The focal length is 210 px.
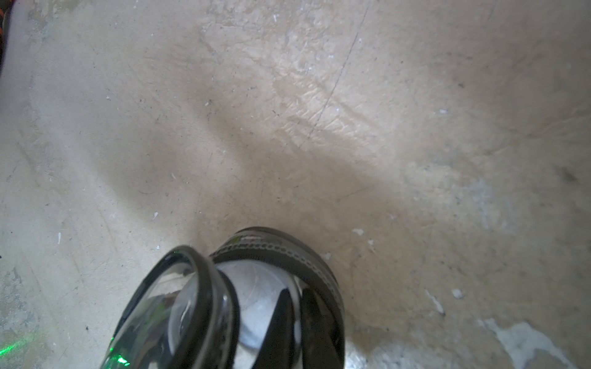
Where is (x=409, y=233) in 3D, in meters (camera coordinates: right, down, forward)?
(0.053, 0.021, 0.095)

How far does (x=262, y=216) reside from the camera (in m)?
0.117

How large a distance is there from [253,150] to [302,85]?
4.3 cm

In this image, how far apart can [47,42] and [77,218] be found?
15.1 cm

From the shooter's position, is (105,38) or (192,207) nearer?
(192,207)

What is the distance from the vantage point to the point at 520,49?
86 mm

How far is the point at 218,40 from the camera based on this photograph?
13.0 cm

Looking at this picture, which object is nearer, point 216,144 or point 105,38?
point 216,144

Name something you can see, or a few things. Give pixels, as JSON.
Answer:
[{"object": "rimmed lid", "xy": [178, 303]}]

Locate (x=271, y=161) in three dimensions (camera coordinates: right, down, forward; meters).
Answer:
(-0.013, -0.012, 0.116)

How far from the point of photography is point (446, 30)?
0.310ft

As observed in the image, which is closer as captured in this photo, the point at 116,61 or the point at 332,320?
the point at 332,320

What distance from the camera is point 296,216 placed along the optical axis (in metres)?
0.111

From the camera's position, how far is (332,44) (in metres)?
0.109

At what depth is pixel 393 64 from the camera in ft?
0.329

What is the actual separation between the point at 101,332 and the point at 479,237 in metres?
0.240

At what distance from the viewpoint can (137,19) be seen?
0.497 feet

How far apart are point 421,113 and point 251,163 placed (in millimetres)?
89
